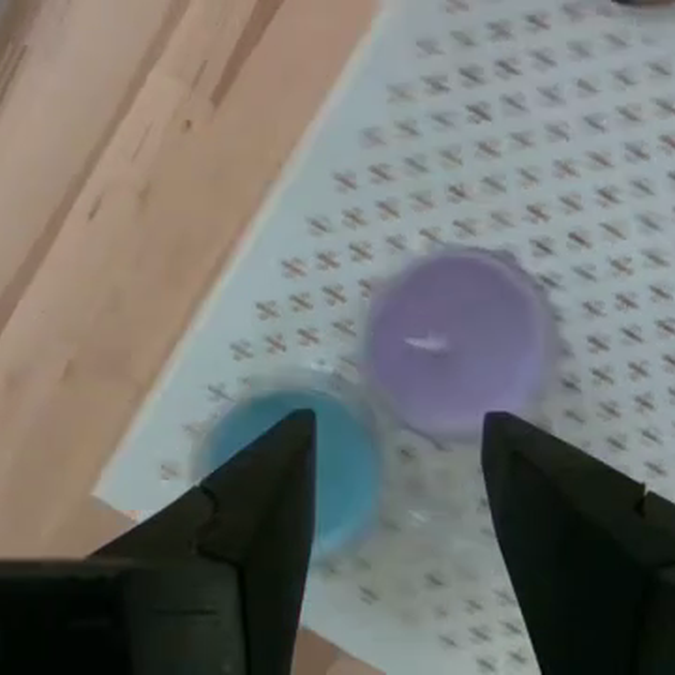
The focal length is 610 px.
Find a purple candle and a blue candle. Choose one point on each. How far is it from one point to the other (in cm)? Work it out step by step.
Purple candle: pixel (460, 359), depth ≈ 16.4 cm
Blue candle: pixel (347, 471), depth ≈ 16.7 cm
Difference in the image plane ≈ 4.3 cm
Depth difference = 16.7 - 16.4 = 0.3 cm
Distance = √(difference in the image plane² + depth difference²) = √(4.3² + 0.3²) = 4.3 cm
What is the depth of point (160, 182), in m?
0.346
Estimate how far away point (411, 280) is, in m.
0.162
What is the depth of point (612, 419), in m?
0.199
